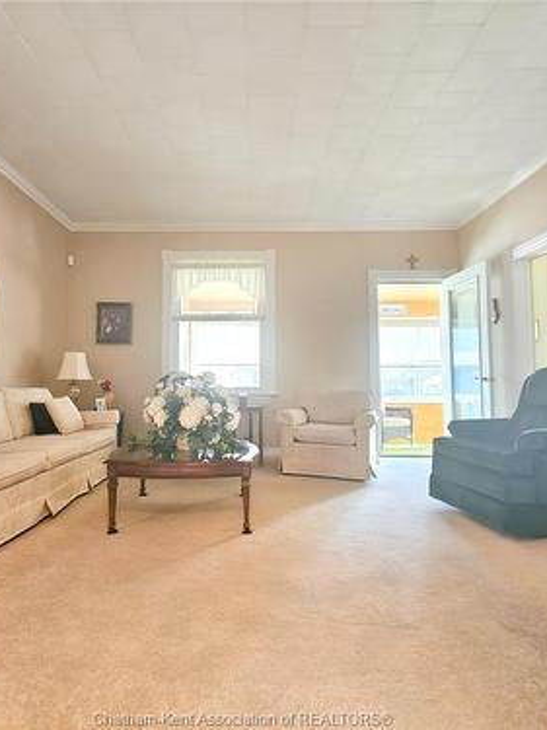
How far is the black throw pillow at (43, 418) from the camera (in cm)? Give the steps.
Opposite edges: (43, 402), (43, 435)
Physical size ≈ 29.9 cm
Apparent size = 435 - 402 = 33 px
Focal length ≈ 450 px
Depth = focal length × physical size / apparent size = 450 × 29.9 / 33 = 407.7 cm
